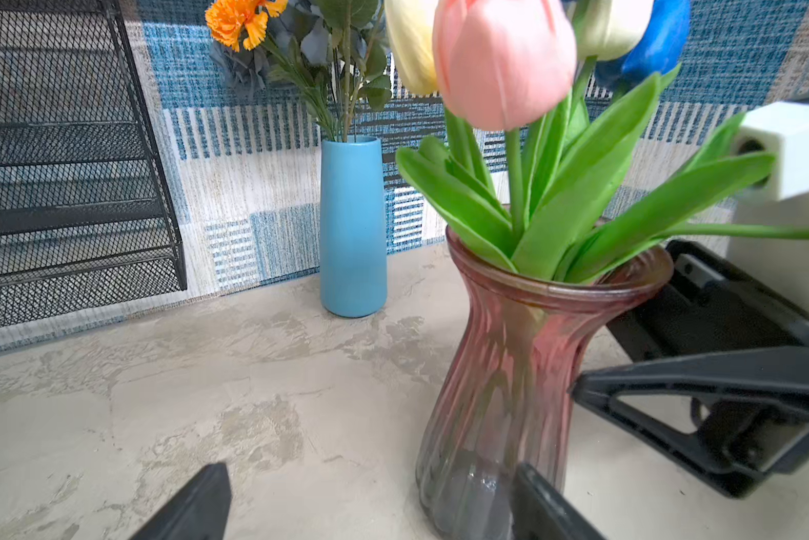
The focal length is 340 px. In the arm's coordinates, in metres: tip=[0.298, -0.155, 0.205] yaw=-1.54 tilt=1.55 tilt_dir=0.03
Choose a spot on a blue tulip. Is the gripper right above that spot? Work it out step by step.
Blue tulip: at (657, 52)
Where the gripper would land: below the picture
Error right in the picture ≈ 0.132 m
Error up in the picture ≈ 0.117 m
Picture right, in the arm's axes = (cos(yaw), sin(yaw)) = (cos(-1.54), sin(-1.54)) = (0.031, -1.000)
Picture up, in the arm's axes = (-sin(yaw), cos(yaw)) = (1.000, 0.031)
Move = error right × picture right + error up × picture up = 0.132 × (0.031, -1.000) + 0.117 × (1.000, 0.031) = (0.121, -0.128) m
Target = tip + move = (0.298, -0.155) + (0.121, -0.128) = (0.419, -0.283) m
Distance to move = √(0.121² + (-0.128)²) = 0.176 m
Lined up (within 0.02 m)? 0.176 ≥ 0.02, so no
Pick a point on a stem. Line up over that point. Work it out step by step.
Stem: at (513, 150)
Where the gripper would land: below the picture
Error right in the picture ≈ 0.054 m
Error up in the picture ≈ 0.066 m
Picture right, in the arm's axes = (cos(yaw), sin(yaw)) = (cos(-1.54), sin(-1.54)) = (0.031, -1.000)
Picture up, in the arm's axes = (-sin(yaw), cos(yaw)) = (1.000, 0.031)
Move = error right × picture right + error up × picture up = 0.054 × (0.031, -1.000) + 0.066 × (1.000, 0.031) = (0.068, -0.052) m
Target = tip + move = (0.298, -0.155) + (0.068, -0.052) = (0.366, -0.207) m
Distance to move = √(0.068² + (-0.052)²) = 0.086 m
Already lined up (within 0.02 m)? 0.086 ≥ 0.02, so no
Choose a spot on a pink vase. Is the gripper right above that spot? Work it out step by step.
Pink vase: at (500, 420)
Where the gripper would land: below the picture
Error right in the picture ≈ 0.075 m
Error up in the picture ≈ 0.077 m
Picture right, in the arm's axes = (cos(yaw), sin(yaw)) = (cos(-1.54), sin(-1.54)) = (0.031, -1.000)
Picture up, in the arm's axes = (-sin(yaw), cos(yaw)) = (1.000, 0.031)
Move = error right × picture right + error up × picture up = 0.075 × (0.031, -1.000) + 0.077 × (1.000, 0.031) = (0.079, -0.073) m
Target = tip + move = (0.298, -0.155) + (0.079, -0.073) = (0.377, -0.228) m
Distance to move = √(0.079² + (-0.073)²) = 0.108 m
Lined up (within 0.02 m)? 0.108 ≥ 0.02, so no
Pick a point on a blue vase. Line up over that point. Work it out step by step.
Blue vase: at (352, 193)
Where the gripper would land: below the picture
Error right in the picture ≈ -0.012 m
Error up in the picture ≈ 0.347 m
Picture right, in the arm's axes = (cos(yaw), sin(yaw)) = (cos(-1.54), sin(-1.54)) = (0.031, -1.000)
Picture up, in the arm's axes = (-sin(yaw), cos(yaw)) = (1.000, 0.031)
Move = error right × picture right + error up × picture up = -0.012 × (0.031, -1.000) + 0.347 × (1.000, 0.031) = (0.347, 0.023) m
Target = tip + move = (0.298, -0.155) + (0.347, 0.023) = (0.645, -0.132) m
Distance to move = √(0.347² + 0.023²) = 0.348 m
Already lined up (within 0.02 m)? 0.348 ≥ 0.02, so no
